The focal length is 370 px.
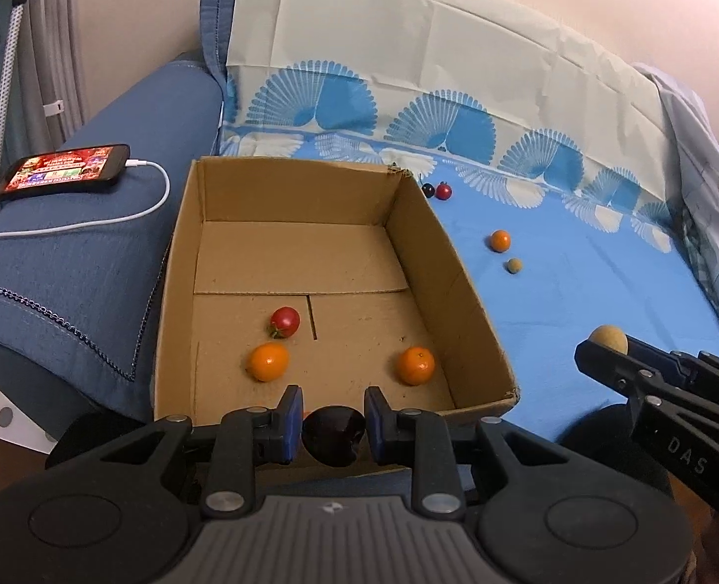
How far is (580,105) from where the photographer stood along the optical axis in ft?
2.421

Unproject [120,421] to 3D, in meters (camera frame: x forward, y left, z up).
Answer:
(0.253, 0.204, -0.110)

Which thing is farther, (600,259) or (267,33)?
(600,259)

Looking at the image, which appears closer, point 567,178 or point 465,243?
point 465,243

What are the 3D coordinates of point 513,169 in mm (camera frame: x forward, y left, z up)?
(843, -393, 311)

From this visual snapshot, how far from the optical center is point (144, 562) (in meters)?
0.037

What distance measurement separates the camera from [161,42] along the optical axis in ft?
2.265

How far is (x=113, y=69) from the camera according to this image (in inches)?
27.75

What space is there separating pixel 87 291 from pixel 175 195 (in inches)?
7.51

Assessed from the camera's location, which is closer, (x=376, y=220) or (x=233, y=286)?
(x=233, y=286)

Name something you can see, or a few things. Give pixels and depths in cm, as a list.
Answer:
- dark plum (333, 436): 13.3 cm
- cardboard box (464, 292): 36.4 cm

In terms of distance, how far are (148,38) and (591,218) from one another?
1255 mm

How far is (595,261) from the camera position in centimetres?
69.0

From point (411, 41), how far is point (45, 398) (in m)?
0.838

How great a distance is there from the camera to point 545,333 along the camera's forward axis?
0.517 metres

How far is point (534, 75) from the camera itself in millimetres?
695

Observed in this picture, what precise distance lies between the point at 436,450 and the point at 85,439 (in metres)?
0.304

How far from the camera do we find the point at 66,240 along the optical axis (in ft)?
0.800
